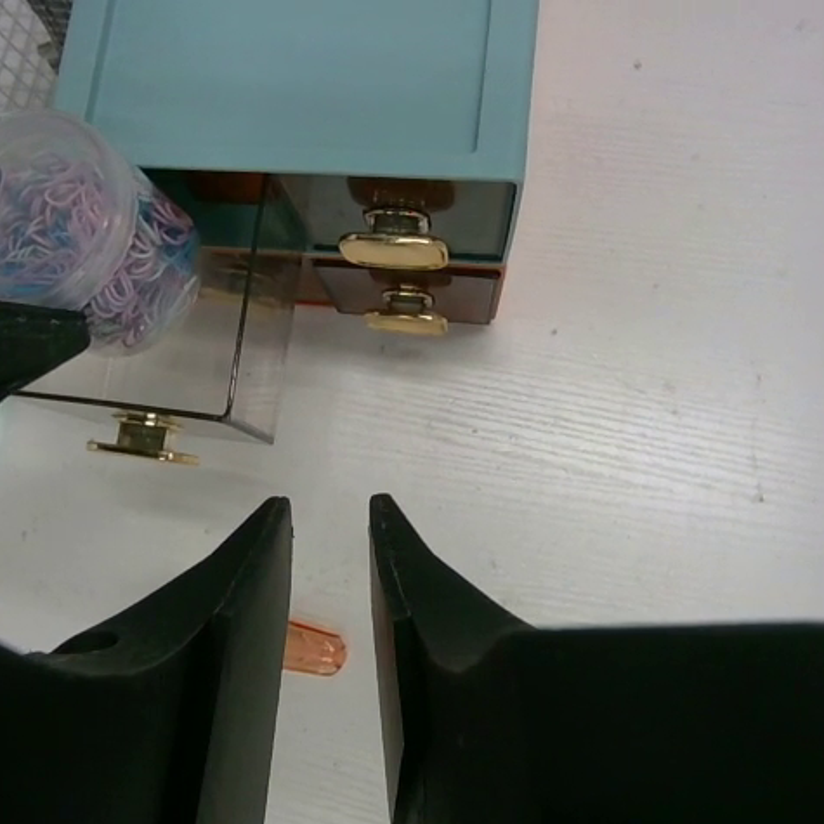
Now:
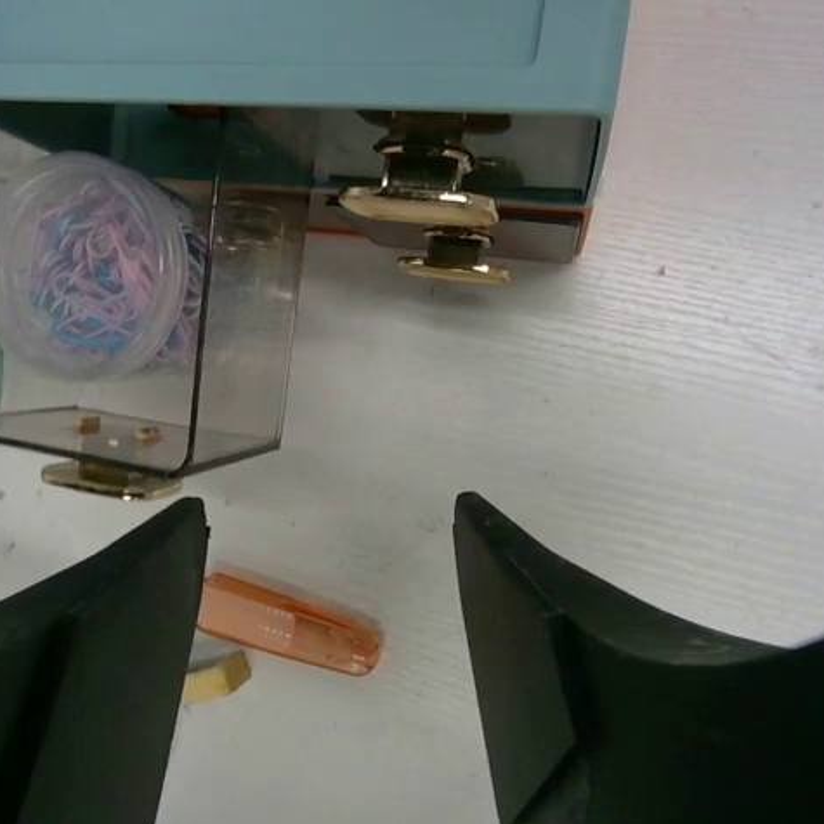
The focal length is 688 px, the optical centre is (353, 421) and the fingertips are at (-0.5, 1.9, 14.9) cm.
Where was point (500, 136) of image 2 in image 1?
[446, 212]
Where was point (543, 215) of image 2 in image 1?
[472, 272]
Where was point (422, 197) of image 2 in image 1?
[395, 241]
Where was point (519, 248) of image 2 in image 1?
[451, 310]
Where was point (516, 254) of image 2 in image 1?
[447, 314]
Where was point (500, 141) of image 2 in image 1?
[445, 218]
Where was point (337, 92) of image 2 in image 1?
[339, 164]
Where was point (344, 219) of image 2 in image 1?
[324, 287]
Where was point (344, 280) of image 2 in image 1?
[318, 340]
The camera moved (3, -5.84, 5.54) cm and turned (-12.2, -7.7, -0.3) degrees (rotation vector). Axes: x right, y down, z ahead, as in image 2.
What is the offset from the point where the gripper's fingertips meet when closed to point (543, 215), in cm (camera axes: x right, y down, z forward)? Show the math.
In image 1: (472, 272)
Lens distortion: small
With the camera's turn undone = (472, 272) rotated by (12.2, 7.7, 0.3) degrees = (585, 101)
Parallax in y = 101 - 215 = -114 px
Pixels from centre = 101 - 421 = -320 px
Depth = (focal length · move down - pixels from centre · move ahead) / parallax = (688 · (-5.84) - (-320) · 5.54) / (-114) = (-4017.92 - (-1772.8)) / (-114) = -2245.12 / (-114) = 19.7 cm
Right of the camera = (x - centre x) · depth / focal length = (543 - 353) · 19.7 / 688 = 5.4 cm
Down from the camera = (y - centre y) · depth / focal length = (215 - 421) · 19.7 / 688 = -5.9 cm
Offset = (right, down, depth) - fingertips = (5.4, -5.9, 19.7) - (-0.5, 1.9, 14.9) = (5.9, -7.8, 4.8) cm
Would closing now pinch that exact spot? no
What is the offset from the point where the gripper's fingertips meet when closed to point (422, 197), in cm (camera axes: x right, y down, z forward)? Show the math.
In image 1: (395, 241)
Lens distortion: small
With the camera's turn undone = (395, 241) rotated by (12.2, 7.7, 0.3) degrees = (499, 68)
Parallax in y = 68 - 197 = -129 px
Pixels from centre = 68 - 421 = -353 px
Depth = (focal length · move down - pixels from centre · move ahead) / parallax = (688 · (-5.84) - (-353) · 5.54) / (-129) = (-4017.92 - (-1955.62)) / (-129) = -2062.3 / (-129) = 16.0 cm
Right of the camera = (x - centre x) · depth / focal length = (422 - 353) · 16.0 / 688 = 1.6 cm
Down from the camera = (y - centre y) · depth / focal length = (197 - 421) · 16.0 / 688 = -5.2 cm
Offset = (right, down, depth) - fingertips = (1.6, -5.2, 16.0) - (-0.5, 1.9, 14.9) = (2.1, -7.1, 1.1) cm
Would closing now pinch that exact spot? no
